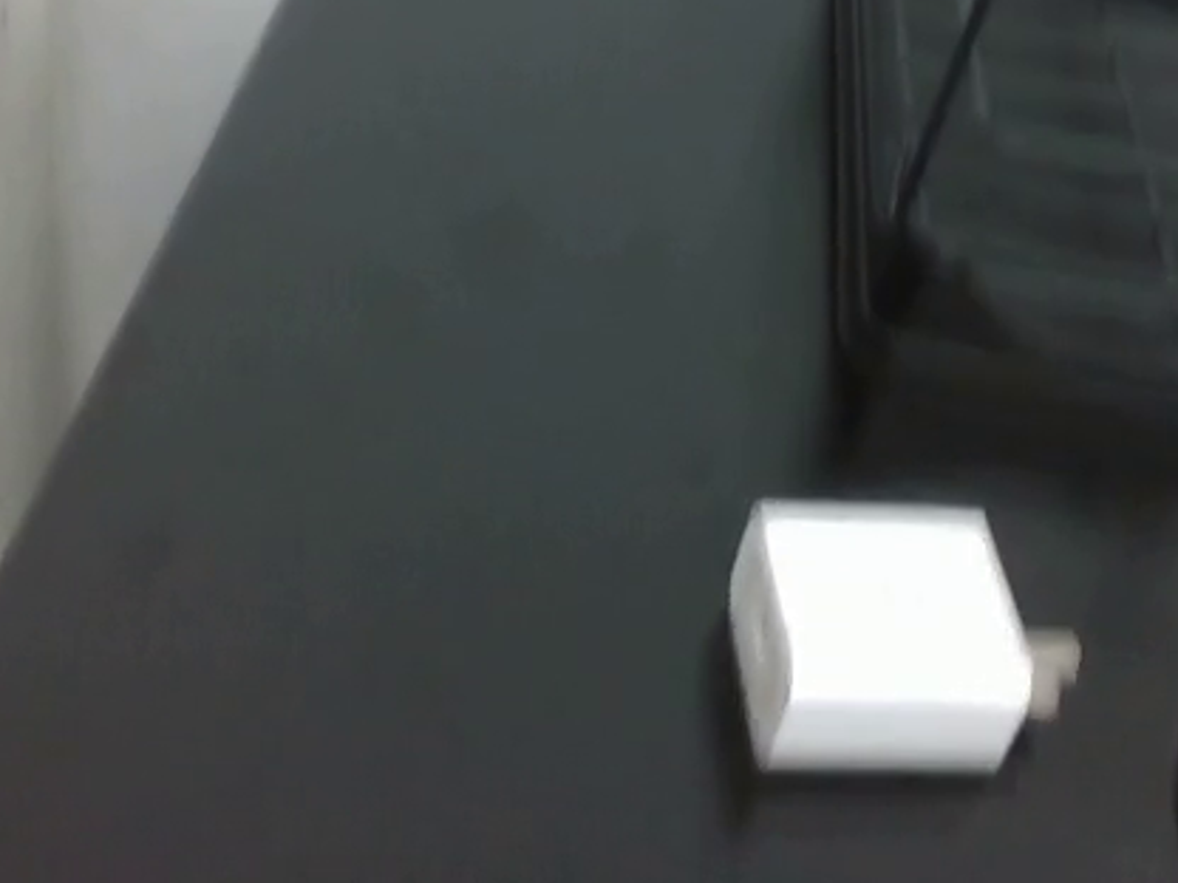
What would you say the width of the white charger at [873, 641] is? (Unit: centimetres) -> It measures about 6 centimetres.
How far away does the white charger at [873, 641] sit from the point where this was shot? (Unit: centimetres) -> Approximately 35 centimetres.
